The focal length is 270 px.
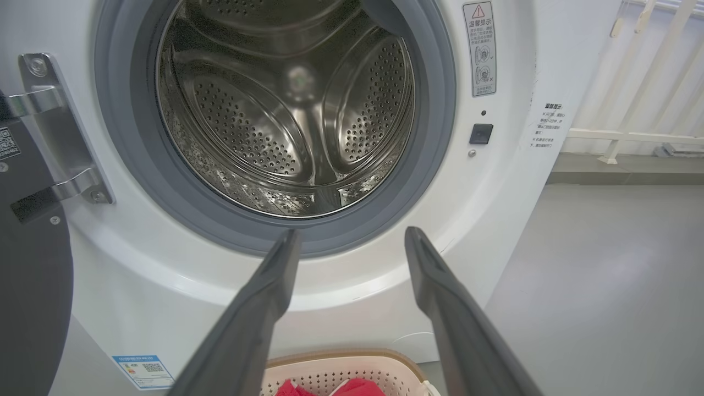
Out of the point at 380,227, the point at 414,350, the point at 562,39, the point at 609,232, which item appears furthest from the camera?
the point at 609,232

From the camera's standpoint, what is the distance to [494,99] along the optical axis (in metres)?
0.288

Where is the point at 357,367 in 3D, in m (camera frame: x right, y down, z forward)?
(0.009, 0.279, 0.464)

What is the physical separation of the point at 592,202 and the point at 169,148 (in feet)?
5.676

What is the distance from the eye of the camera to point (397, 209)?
1.196 ft

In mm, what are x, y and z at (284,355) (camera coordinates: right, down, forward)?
(-119, 254, 456)

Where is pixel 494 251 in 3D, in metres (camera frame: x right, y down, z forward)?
(0.205, 0.060, 0.380)

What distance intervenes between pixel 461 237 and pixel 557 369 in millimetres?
507

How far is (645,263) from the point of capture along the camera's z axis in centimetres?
92.9

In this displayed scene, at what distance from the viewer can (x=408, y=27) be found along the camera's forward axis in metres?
0.253

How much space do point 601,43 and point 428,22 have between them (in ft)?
0.559

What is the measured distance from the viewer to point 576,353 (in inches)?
24.40

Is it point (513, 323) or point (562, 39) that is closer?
point (562, 39)

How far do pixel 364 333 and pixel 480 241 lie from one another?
0.262 m

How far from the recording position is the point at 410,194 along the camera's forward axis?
1.155 feet

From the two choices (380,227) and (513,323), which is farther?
(513,323)

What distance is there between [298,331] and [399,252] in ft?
0.733

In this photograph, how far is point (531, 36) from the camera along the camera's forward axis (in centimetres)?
24.4

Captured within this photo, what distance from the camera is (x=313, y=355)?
0.453 m

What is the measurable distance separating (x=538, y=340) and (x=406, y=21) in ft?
2.525

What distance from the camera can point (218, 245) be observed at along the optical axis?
0.357 metres

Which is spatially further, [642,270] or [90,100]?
[642,270]

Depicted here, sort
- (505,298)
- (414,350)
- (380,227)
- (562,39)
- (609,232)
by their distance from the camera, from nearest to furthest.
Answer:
(562,39)
(380,227)
(414,350)
(505,298)
(609,232)
